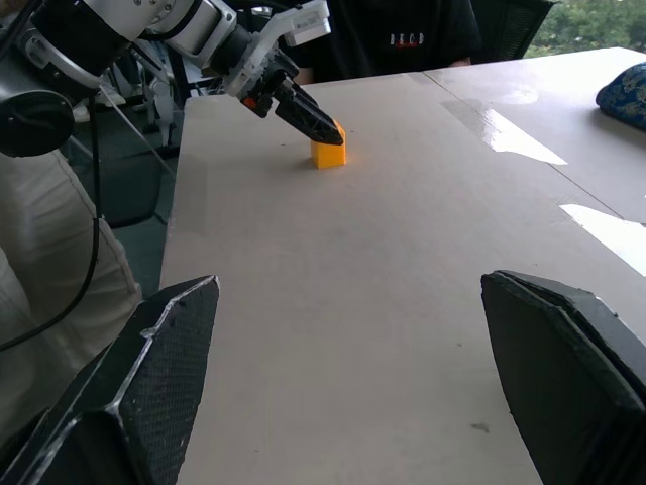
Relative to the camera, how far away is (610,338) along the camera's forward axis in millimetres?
64

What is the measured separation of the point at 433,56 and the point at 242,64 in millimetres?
696

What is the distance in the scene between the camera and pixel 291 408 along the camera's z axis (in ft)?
0.72

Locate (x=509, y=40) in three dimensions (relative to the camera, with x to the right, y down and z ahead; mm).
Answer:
(415, -440, 862)

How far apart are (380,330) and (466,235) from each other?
0.12 m

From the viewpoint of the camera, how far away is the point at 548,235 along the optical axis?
319 millimetres

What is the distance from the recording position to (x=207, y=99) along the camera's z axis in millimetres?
628

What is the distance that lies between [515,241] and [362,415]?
0.628 ft

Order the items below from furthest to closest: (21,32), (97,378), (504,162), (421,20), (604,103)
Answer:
(421,20)
(604,103)
(504,162)
(21,32)
(97,378)

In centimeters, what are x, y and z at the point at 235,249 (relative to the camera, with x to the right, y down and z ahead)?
(-6.9, 0.5, 33.2)

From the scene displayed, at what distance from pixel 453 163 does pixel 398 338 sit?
0.24 m

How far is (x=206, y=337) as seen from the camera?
9.3cm

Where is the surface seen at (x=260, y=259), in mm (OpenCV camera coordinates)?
(-46, 13, 320)

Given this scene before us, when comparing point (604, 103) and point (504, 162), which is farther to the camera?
point (604, 103)

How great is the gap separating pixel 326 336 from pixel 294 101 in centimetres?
23.2

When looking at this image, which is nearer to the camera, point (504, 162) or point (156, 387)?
point (156, 387)

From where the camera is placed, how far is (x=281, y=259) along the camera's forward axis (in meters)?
0.32

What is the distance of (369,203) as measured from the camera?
14.55 inches

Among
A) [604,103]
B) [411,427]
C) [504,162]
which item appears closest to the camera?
[411,427]

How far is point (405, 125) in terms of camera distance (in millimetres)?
502

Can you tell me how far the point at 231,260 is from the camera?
322 millimetres

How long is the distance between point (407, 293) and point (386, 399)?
0.08m
